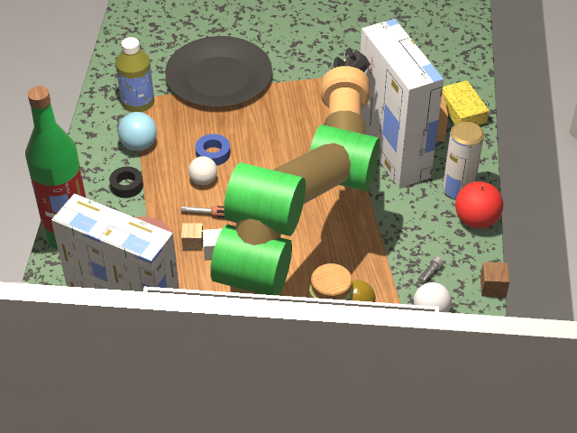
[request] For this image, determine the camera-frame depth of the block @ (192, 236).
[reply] 1.80 metres
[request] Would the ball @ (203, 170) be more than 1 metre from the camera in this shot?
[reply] yes
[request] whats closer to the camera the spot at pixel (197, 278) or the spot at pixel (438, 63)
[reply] the spot at pixel (197, 278)
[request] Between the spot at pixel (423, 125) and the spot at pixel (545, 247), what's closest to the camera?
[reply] the spot at pixel (423, 125)
